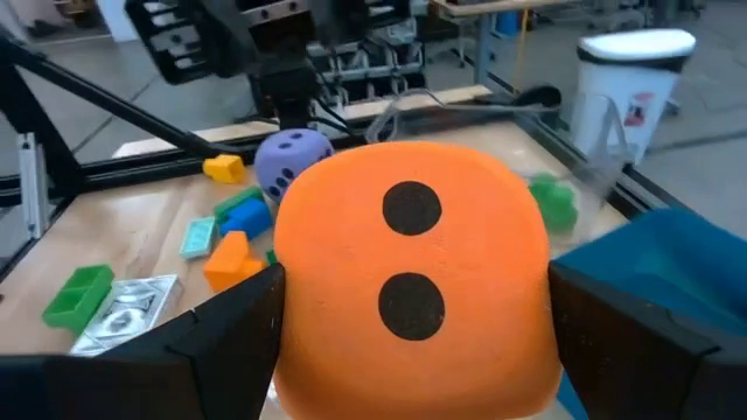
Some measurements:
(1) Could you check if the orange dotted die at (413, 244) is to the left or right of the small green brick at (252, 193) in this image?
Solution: Right.
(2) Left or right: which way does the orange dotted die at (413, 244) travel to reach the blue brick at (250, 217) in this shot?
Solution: Left.
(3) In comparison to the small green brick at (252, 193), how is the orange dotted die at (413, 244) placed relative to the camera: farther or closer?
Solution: Closer.
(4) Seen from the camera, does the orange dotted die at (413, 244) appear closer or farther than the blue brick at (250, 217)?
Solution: Closer.
